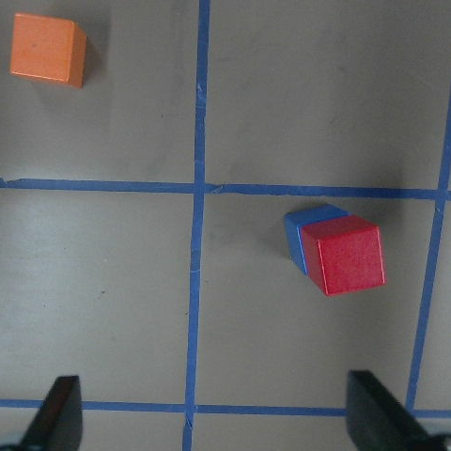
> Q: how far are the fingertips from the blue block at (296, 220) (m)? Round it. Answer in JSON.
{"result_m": 0.27}
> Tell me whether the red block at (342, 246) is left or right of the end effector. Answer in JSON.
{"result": "right"}
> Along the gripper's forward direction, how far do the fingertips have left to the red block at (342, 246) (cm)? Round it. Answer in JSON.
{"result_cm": 18}
